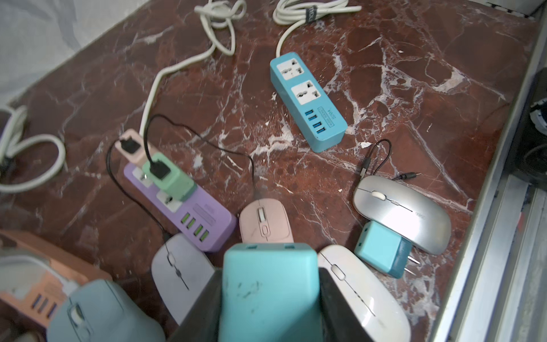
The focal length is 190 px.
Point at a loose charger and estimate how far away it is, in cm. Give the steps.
Pixel: (382, 251)
Edge pixels: (374, 268), (393, 231)
Apparent size = sqrt((393 - 374)^2 + (268 - 231)^2) = 42 px
True size: about 4.3 cm
Distance from the camera = focal length * true size / apparent size = 190 * 4.3 / 42 = 19.5 cm
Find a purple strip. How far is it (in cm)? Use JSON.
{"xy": [189, 207], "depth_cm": 23.0}
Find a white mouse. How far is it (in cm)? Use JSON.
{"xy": [364, 290], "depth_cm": 19.1}
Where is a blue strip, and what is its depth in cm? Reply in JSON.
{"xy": [308, 100], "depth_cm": 27.9}
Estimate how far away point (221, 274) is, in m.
0.089
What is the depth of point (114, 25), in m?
0.417
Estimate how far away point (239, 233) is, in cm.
24.7
